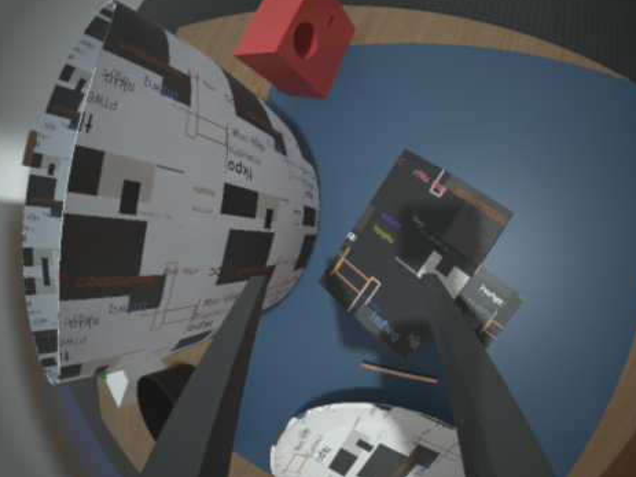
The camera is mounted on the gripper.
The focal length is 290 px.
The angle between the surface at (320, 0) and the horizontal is 90°.
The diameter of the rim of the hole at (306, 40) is 3.3cm.
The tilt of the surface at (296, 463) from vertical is 56°.
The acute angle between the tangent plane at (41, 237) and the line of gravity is 0°.
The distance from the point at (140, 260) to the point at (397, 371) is 19.8cm.
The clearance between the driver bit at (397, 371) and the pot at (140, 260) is 8.9cm.
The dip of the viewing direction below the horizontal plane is 62°.
